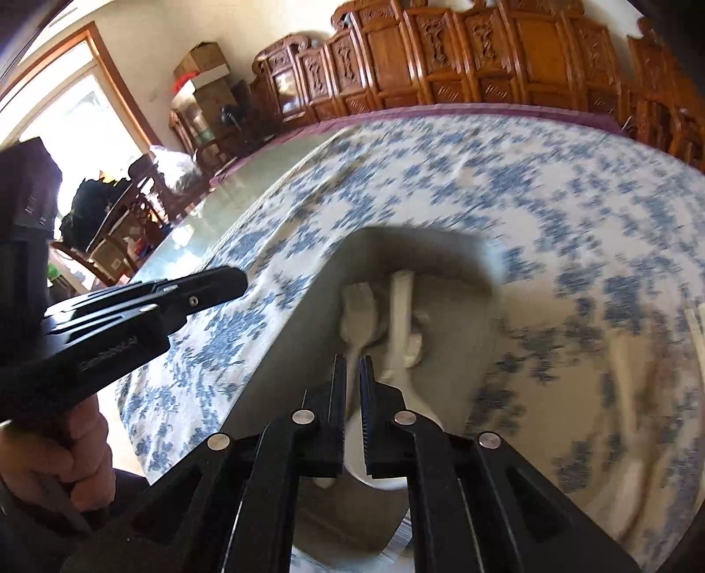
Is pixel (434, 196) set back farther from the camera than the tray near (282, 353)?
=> Yes.
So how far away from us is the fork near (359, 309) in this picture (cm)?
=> 20.8 cm.
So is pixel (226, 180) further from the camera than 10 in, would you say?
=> Yes.
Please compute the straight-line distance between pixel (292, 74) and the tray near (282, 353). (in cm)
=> 174.2 cm.
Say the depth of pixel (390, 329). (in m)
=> 0.206 m.
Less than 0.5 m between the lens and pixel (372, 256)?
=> Yes.
